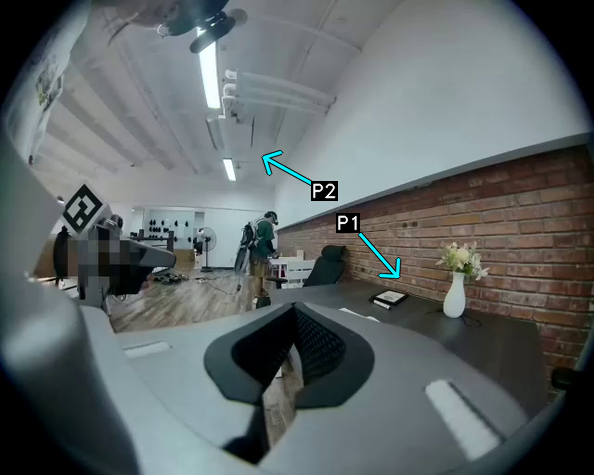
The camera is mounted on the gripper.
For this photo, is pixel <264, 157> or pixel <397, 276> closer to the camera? pixel <397, 276>
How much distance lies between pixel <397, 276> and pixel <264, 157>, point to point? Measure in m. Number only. 3.59
